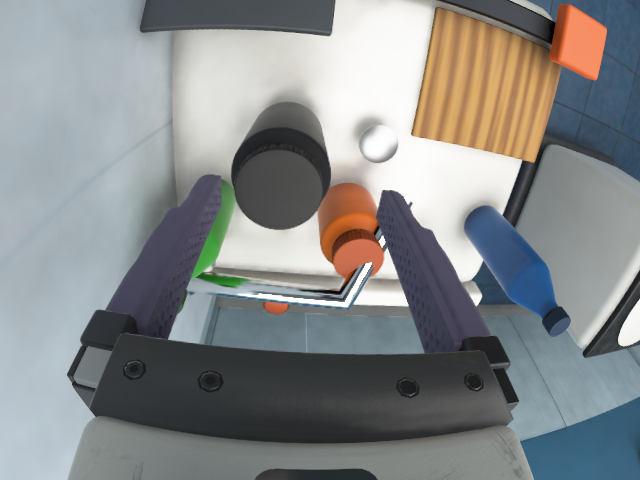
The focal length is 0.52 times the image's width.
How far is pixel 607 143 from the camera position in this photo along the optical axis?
1.285 m

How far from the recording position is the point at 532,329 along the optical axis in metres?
1.688

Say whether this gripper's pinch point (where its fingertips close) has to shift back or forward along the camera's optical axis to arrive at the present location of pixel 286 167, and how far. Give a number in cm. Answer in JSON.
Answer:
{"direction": "forward", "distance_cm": 9.0}

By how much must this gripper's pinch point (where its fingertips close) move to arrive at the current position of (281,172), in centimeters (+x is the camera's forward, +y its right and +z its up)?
(9.2, -2.1, 3.1)

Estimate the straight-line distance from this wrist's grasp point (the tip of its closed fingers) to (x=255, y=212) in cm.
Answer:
11.9

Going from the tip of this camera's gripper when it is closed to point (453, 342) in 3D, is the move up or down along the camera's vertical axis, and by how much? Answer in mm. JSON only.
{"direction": "down", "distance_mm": 50}

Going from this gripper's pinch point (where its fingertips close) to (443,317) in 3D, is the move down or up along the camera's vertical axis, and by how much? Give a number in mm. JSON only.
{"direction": "down", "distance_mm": 45}

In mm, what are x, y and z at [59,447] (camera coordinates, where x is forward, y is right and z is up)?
(161, -196, -156)

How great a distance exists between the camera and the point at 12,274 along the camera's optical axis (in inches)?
5.41

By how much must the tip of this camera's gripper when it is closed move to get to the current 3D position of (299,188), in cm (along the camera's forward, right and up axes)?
(10.1, -0.7, 2.0)

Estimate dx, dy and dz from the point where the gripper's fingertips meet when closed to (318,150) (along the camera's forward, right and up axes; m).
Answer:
(0.113, 0.008, 0.055)

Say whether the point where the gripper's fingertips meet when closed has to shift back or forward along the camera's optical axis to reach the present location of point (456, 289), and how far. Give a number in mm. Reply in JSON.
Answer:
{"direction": "back", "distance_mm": 64}

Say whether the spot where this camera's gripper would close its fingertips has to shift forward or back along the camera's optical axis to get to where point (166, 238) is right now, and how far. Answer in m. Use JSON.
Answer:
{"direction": "back", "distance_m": 0.061}

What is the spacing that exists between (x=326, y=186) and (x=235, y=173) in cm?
8.2

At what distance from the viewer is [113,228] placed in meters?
0.273

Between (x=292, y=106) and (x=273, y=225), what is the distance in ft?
0.530

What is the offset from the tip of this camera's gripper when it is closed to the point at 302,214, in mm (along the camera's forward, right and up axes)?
(114, -5, 0)

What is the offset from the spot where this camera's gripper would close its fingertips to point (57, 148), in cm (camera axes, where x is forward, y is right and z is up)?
(0.6, -17.0, 4.1)

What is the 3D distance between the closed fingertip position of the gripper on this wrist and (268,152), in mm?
99

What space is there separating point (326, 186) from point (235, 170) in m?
0.083
